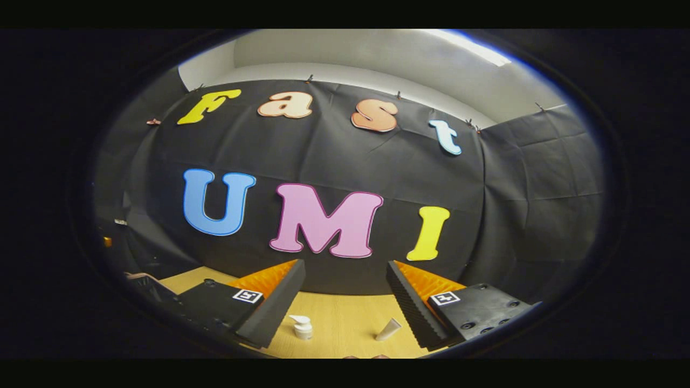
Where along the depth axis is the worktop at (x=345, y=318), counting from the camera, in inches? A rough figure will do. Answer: Roughly 20in.
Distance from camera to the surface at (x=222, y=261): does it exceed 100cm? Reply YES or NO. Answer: NO
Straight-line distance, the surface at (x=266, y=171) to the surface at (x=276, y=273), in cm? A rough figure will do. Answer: About 51cm apart.
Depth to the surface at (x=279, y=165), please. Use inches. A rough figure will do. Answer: About 21in.
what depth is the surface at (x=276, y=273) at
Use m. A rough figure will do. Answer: The camera is 0.11m from the surface at (x=276, y=273).
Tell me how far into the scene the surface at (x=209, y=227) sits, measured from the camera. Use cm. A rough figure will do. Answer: Its depth is about 48cm.
